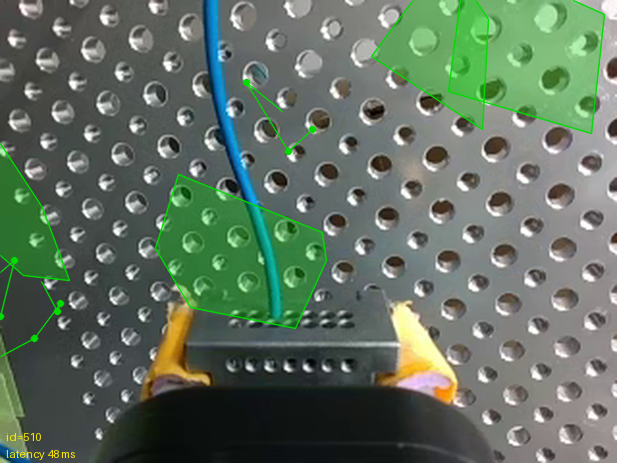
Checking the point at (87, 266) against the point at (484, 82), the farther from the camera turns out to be the point at (87, 266).
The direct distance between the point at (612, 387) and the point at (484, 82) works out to thirteen centimetres.
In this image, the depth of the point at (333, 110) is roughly twenty-one centimetres.
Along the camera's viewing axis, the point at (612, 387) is twenty-three centimetres out.
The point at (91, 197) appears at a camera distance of twenty-four centimetres.
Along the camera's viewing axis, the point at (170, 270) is twenty-four centimetres out.
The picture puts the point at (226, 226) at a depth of twenty-three centimetres.
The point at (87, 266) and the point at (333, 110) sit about thirteen centimetres from each other.
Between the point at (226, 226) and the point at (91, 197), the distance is six centimetres.
